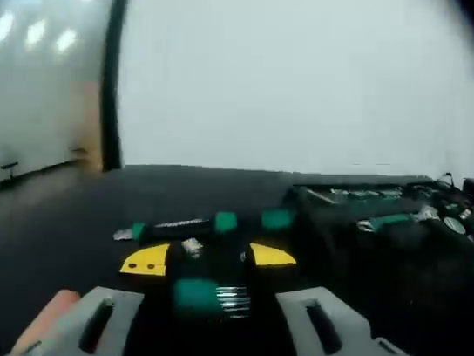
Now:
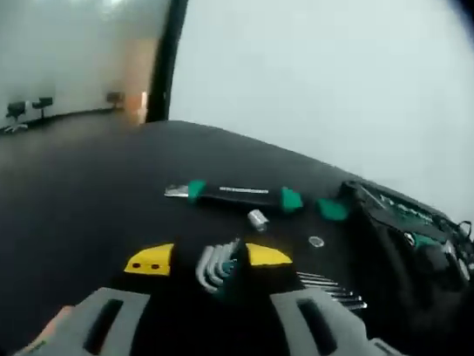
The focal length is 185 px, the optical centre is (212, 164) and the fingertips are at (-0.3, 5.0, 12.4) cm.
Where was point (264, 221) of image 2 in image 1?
[198, 247]
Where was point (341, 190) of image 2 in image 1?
[287, 196]
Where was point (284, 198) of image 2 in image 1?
[217, 222]
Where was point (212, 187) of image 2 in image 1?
[150, 226]
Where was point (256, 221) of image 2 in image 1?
[189, 248]
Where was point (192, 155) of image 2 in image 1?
[139, 199]
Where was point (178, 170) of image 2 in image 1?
[125, 215]
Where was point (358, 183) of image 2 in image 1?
[303, 186]
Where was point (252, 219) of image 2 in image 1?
[185, 247]
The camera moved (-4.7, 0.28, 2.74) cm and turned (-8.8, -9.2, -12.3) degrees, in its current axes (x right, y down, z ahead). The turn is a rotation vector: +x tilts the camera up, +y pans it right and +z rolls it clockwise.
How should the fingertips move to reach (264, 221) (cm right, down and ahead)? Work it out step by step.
Match in image 1: (198, 247)
Lens distortion: too large to triangulate
Depth by eye ~ 15.4 cm
Right of the camera ~ 4.6 cm
Down from the camera ~ 5.0 cm
From the fingertips = (right, down, depth) - fingertips = (4.6, 5.0, 15.4) - (-0.3, 5.0, 12.4) = (4.9, 0.0, 3.0) cm
Between the fingers? no
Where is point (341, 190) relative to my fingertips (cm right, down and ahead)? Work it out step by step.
Match in image 1: (287, 196)
Lens distortion: too large to triangulate
Depth by eye ~ 21.6 cm
Right of the camera ~ 18.6 cm
Down from the camera ~ 3.8 cm
From the fingertips = (right, down, depth) - fingertips = (18.6, 3.8, 21.6) - (-0.3, 5.0, 12.4) = (18.9, -1.2, 9.2) cm
Between the fingers? no
